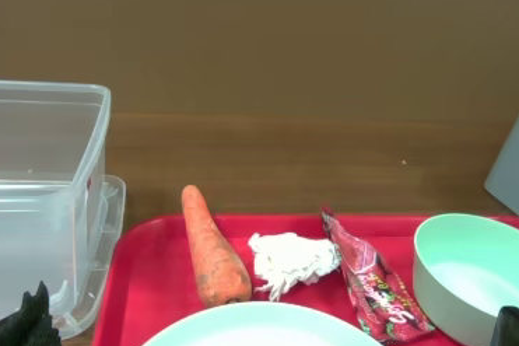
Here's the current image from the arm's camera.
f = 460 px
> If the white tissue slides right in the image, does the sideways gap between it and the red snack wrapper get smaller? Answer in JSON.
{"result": "yes"}
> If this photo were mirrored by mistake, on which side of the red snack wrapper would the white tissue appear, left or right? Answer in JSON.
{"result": "right"}
